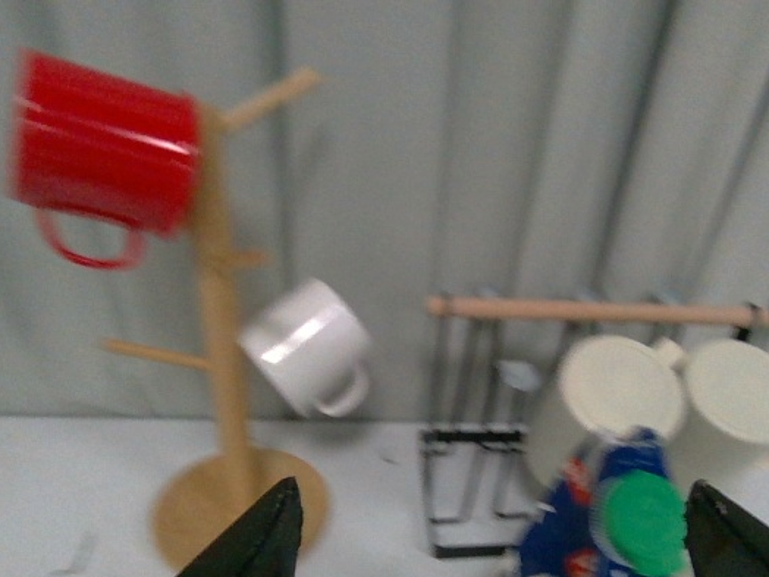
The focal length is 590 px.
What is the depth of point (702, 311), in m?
0.413
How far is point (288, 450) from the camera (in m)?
0.506
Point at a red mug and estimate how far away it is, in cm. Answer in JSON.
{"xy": [104, 140], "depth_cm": 24.7}
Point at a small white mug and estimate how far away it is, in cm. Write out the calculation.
Pixel: (308, 344)
Opposite edges: (274, 389), (359, 318)
Size in the image = √((359 − 274)² + (389 − 318)²) = 111 px
Actual size ≈ 6.9 cm
Distance = focal length × actual size ÷ size in the image = 590 × 6.9 ÷ 111 = 36.7 cm
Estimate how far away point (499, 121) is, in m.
0.383
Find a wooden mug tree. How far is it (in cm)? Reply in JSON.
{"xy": [222, 338], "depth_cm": 34.3}
